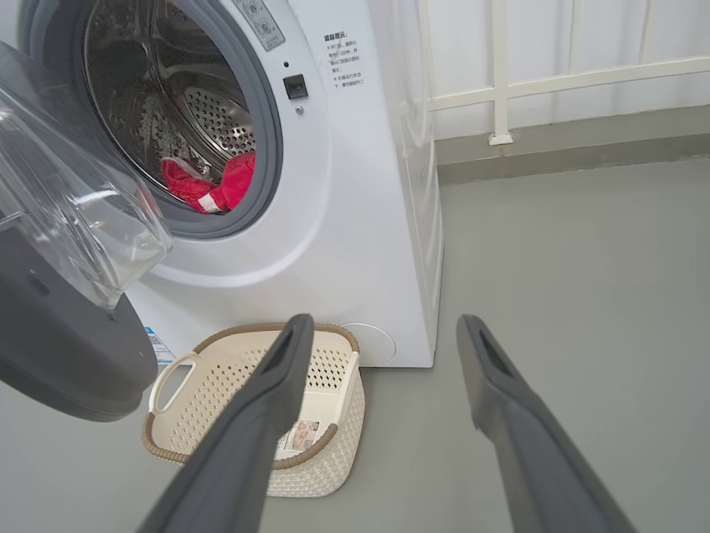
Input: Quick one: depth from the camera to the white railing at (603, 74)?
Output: Somewhere near 1105 millimetres.
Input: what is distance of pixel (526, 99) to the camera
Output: It's about 1256 millimetres away.
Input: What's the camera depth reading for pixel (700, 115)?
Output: Somewhere near 1053 millimetres.
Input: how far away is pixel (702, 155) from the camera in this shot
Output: The depth is 976 millimetres.
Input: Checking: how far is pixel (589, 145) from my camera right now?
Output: I'd estimate 1064 millimetres.
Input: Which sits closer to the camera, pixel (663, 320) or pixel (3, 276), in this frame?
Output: Pixel (3, 276), I think.
